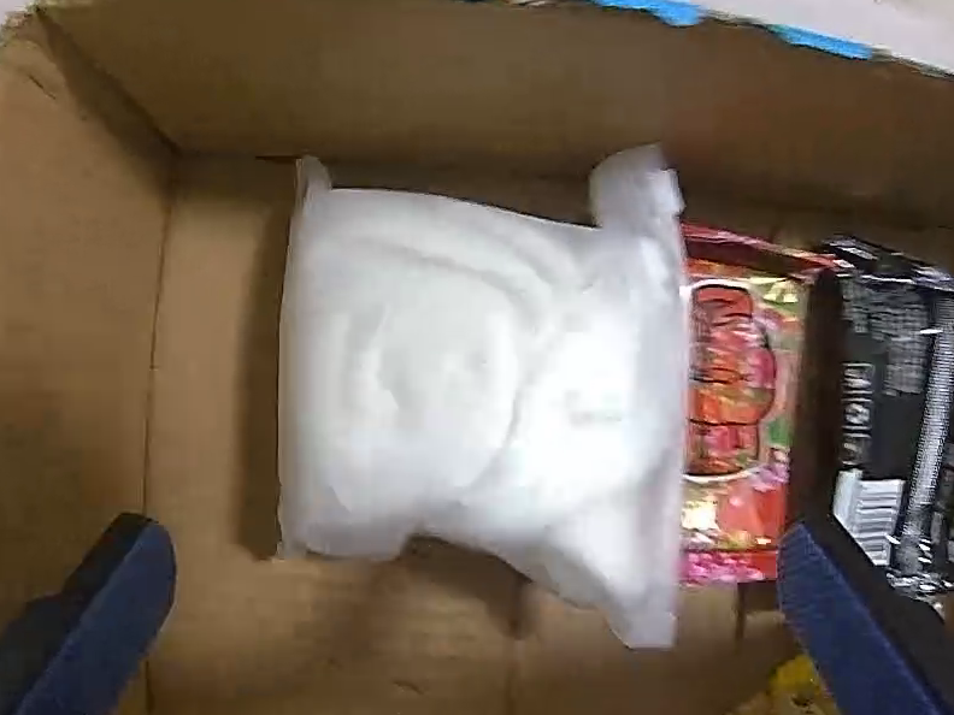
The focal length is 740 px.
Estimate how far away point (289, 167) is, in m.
0.23
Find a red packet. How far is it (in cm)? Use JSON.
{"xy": [745, 285], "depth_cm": 21.2}
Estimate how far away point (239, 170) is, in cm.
22.6
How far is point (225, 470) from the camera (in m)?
0.22
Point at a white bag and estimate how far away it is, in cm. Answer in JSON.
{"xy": [483, 373], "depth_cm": 16.2}
